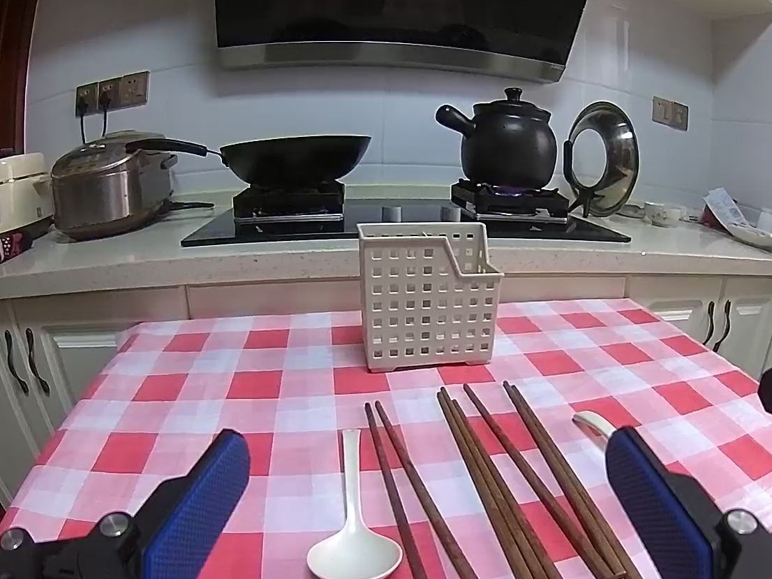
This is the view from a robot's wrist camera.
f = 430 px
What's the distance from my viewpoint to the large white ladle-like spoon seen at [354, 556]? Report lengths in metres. 0.225 metres
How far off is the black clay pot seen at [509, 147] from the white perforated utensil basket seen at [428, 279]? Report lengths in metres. 0.510 metres
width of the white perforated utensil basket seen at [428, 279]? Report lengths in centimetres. 14.4 centimetres
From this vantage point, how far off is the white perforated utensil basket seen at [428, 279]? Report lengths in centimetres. 43.3 centimetres
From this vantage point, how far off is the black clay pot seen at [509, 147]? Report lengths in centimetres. 81.3 centimetres
